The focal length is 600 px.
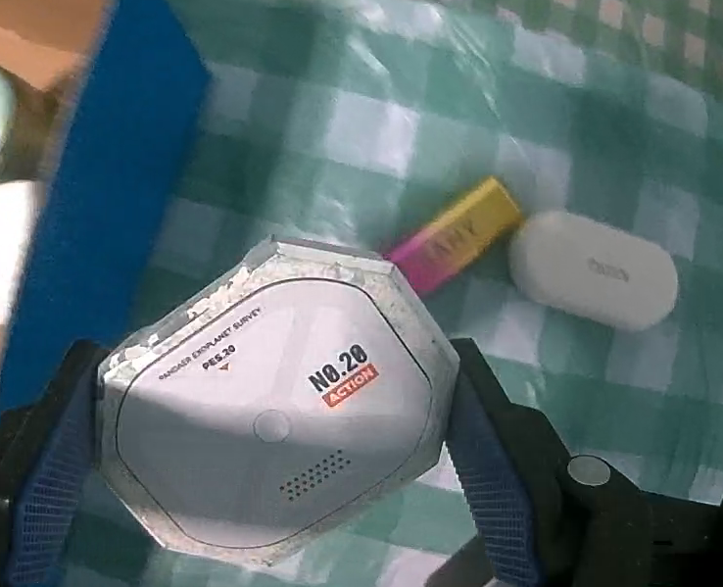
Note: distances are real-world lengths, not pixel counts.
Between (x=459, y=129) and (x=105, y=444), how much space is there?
0.188 meters

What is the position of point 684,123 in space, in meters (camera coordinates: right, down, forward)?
(0.152, -0.071, 0.244)

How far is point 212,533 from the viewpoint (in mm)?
110

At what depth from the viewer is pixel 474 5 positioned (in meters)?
0.554

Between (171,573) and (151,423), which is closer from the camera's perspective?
(151,423)

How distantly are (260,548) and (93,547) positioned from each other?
17.4 centimetres

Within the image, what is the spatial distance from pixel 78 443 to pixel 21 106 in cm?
13.9

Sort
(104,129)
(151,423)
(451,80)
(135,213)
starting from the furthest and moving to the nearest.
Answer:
(451,80), (135,213), (104,129), (151,423)

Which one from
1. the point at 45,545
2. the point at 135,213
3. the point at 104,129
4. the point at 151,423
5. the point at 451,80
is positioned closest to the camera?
the point at 45,545

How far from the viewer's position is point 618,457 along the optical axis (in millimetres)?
249

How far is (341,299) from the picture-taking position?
0.346 feet

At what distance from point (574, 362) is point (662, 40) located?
52.4 centimetres

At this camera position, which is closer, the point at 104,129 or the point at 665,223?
the point at 104,129

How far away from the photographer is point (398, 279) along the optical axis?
0.108 meters

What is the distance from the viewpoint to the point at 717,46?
58.8cm

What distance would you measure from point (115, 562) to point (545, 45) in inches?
11.71

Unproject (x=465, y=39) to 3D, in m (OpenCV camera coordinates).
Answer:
(0.047, -0.105, 0.237)

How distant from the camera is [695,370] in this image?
250 mm

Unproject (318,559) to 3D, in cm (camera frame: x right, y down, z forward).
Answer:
(-1.5, 11.6, 24.4)

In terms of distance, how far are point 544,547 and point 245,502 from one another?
0.059 metres

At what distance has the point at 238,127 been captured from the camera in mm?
236

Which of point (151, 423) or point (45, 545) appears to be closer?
point (45, 545)

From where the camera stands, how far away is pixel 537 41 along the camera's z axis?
23.8cm
